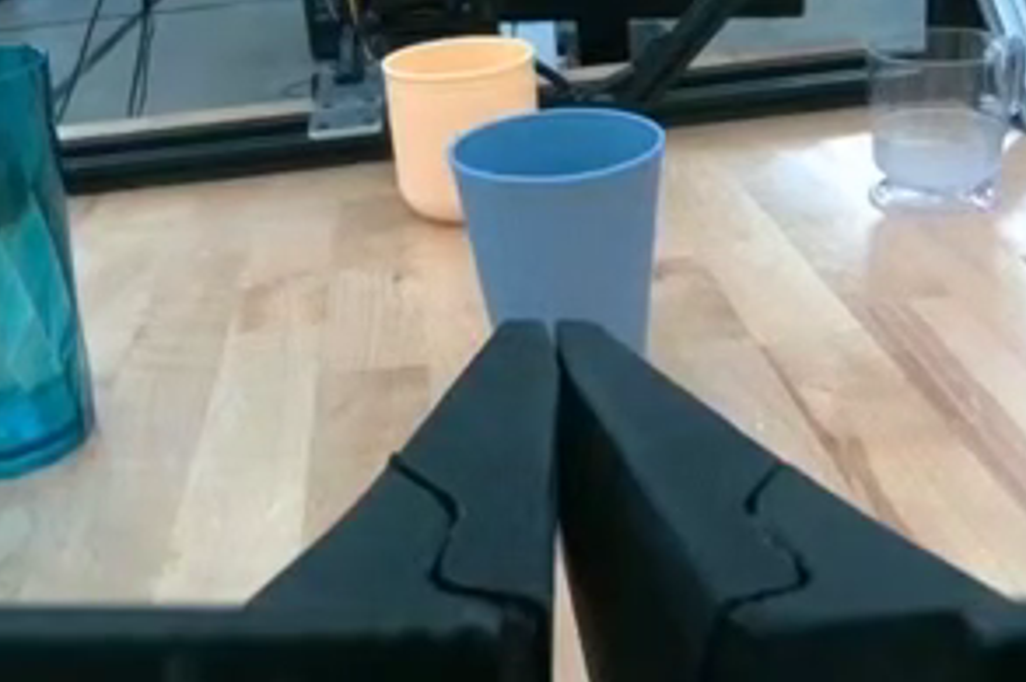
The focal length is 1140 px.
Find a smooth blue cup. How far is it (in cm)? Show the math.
Location: (593, 236)
Edge pixels: (468, 216), (653, 231)
Apparent size = sqrt((653 - 468)**2 + (231 - 216)**2) = 186 px
Physical size ~ 6.8 cm
Depth = focal length * physical size / apparent size = 1140 * 6.8 / 186 = 41.7 cm
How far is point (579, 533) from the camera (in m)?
0.089
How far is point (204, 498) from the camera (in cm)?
41.8
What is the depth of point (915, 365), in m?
0.453
